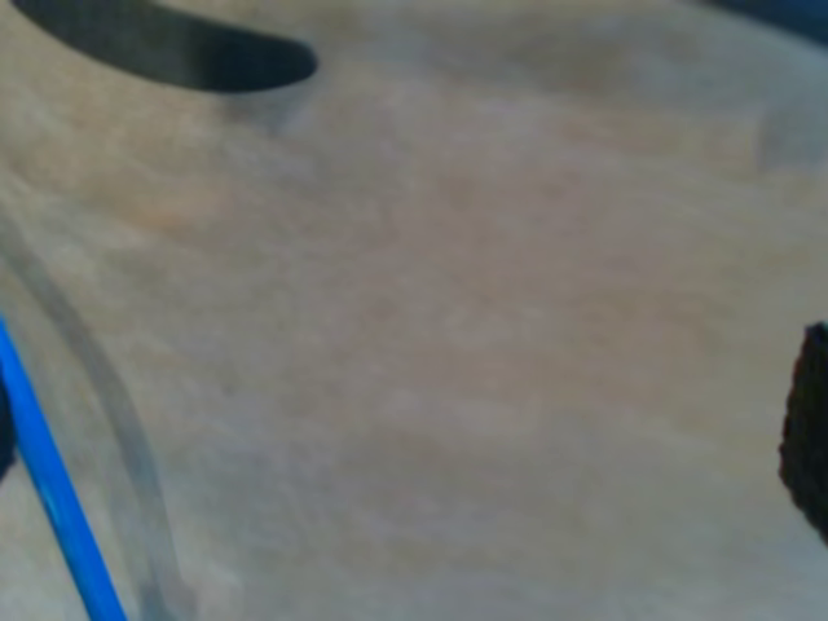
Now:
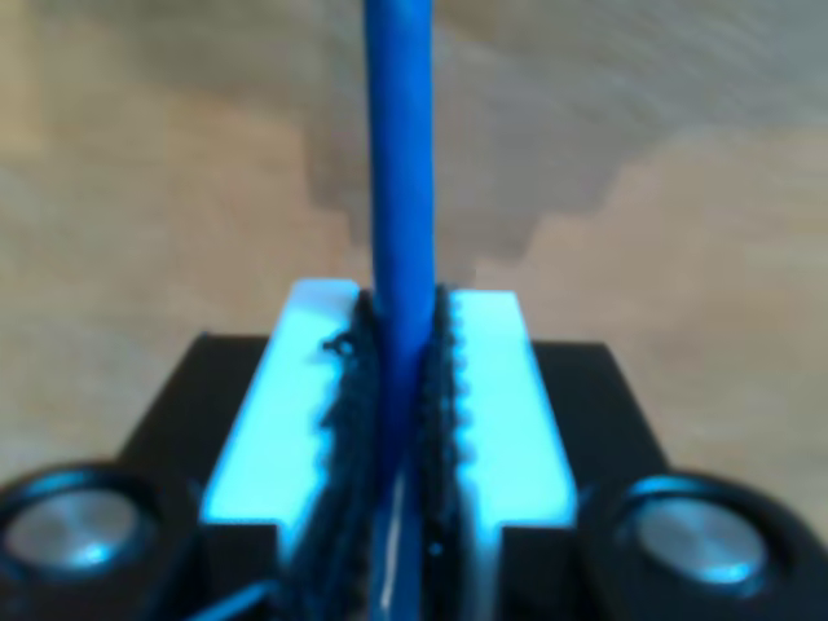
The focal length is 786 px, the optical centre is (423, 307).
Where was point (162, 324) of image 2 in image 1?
[69, 401]
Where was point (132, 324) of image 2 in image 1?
[48, 399]
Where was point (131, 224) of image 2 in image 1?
[50, 325]
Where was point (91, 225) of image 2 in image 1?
[22, 324]
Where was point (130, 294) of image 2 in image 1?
[47, 376]
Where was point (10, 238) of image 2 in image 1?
out of view
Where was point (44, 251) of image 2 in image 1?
out of view
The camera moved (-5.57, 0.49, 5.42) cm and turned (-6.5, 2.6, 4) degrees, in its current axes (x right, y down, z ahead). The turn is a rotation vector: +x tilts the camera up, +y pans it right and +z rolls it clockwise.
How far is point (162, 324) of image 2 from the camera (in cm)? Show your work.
Same point in image 1: (69, 401)
Lens distortion: small
With the camera's turn undone = (69, 401) rotated by (6.5, -2.6, -4) degrees = (33, 338)
Disparity in x = 33 - 162 = -129 px
Pixels from centre = 33 - 423 = -390 px
Depth = (focal length * move right - pixels from centre * move ahead) / disparity = (786 * (-5.57) - (-390) * 5.42) / (-129) = (-4378.02 - (-2113.8)) / (-129) = -2264.22 / (-129) = 17.6 cm
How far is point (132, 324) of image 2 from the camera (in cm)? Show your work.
Same point in image 1: (48, 399)
Lens distortion: small
With the camera's turn undone = (48, 399) rotated by (6.5, -2.6, -4) degrees = (11, 338)
Disparity in x = 11 - 132 = -121 px
Pixels from centre = 11 - 423 = -412 px
Depth = (focal length * move right - pixels from centre * move ahead) / disparity = (786 * (-5.57) - (-412) * 5.42) / (-121) = (-4378.02 - (-2233.04)) / (-121) = -2144.98 / (-121) = 17.7 cm
